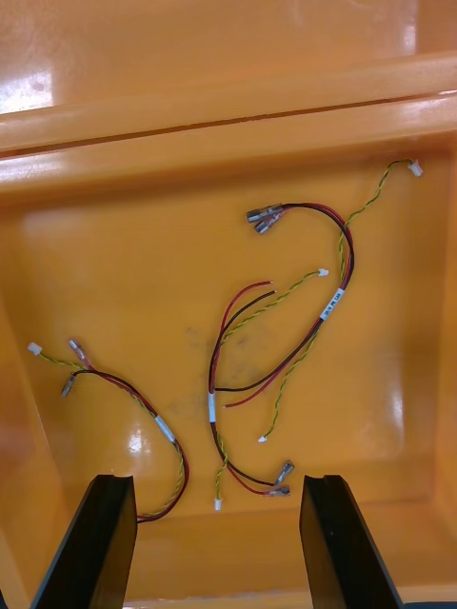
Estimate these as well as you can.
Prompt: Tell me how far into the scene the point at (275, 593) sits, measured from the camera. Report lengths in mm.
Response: Depth: 251 millimetres.

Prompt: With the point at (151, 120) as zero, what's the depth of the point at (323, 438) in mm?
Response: The gap is 123 millimetres.

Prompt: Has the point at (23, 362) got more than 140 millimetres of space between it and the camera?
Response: yes

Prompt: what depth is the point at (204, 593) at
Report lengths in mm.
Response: I'd say 257 millimetres.

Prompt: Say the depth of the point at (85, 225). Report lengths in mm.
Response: It's about 240 millimetres away.

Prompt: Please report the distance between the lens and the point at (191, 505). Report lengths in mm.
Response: The camera is 308 millimetres from the point at (191, 505).

